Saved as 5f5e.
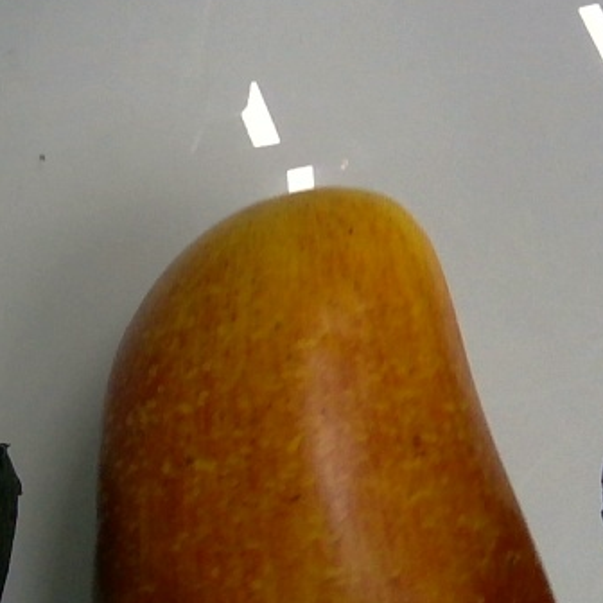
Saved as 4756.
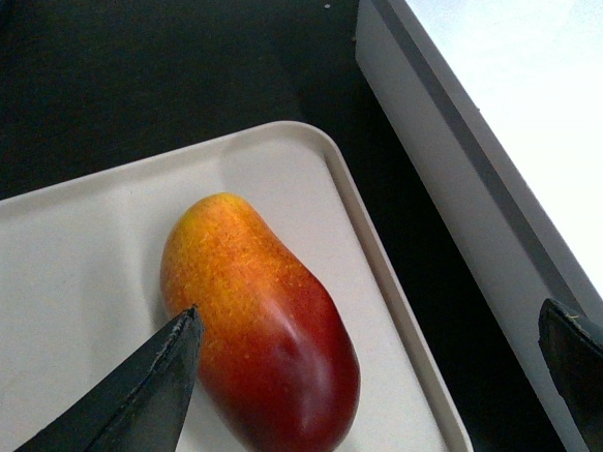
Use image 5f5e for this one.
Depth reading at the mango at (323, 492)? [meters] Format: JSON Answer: {"value_m": 0.078}
